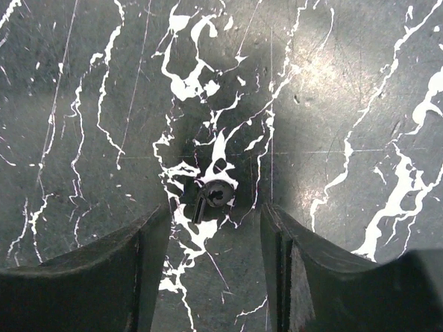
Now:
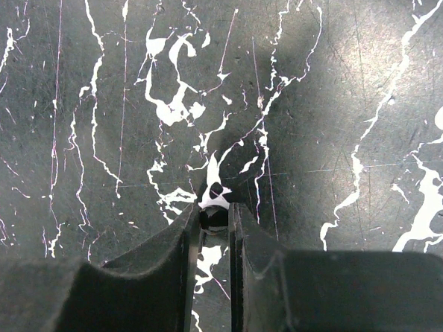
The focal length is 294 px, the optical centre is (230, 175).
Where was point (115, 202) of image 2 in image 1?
[114, 173]
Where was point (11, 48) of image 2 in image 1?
[18, 4]
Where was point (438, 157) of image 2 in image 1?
[412, 146]
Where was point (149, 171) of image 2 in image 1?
[155, 144]
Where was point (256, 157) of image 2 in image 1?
[262, 136]
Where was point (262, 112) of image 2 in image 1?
[272, 96]
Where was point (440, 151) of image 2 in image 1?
[414, 141]
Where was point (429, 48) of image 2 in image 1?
[414, 55]
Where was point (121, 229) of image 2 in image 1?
[116, 202]
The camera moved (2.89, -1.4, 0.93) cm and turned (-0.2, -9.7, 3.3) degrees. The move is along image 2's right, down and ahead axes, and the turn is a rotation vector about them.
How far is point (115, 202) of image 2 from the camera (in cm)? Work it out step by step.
In image 1: (114, 173)
Lens distortion: small
With the camera's turn undone = (114, 173) rotated by (0.2, 9.7, -3.3) degrees = (168, 177)
Shift in x = 168 − 115 = 53 px
Pixels from centre = 168 − 230 = -62 px
Depth = (focal length × move right − pixels from centre × move ahead) ÷ shift = (294 × 2.89 − (-62) × 0.93) ÷ 53 = (849.66 − (-57.66)) ÷ 53 = 907.32 ÷ 53 = 17.1 cm
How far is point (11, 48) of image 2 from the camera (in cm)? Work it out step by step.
In image 1: (18, 4)
Lens distortion: small
With the camera's turn undone = (18, 4) rotated by (0.2, 9.7, -3.3) degrees = (77, 30)
Shift in x = 77 − 11 = 66 px
Pixels from centre = 77 − 230 = -153 px
Depth = (focal length × move right − pixels from centre × move ahead) ÷ shift = (294 × 2.89 − (-153) × 0.93) ÷ 66 = (849.66 − (-142.29)) ÷ 66 = 991.95 ÷ 66 = 15.0 cm
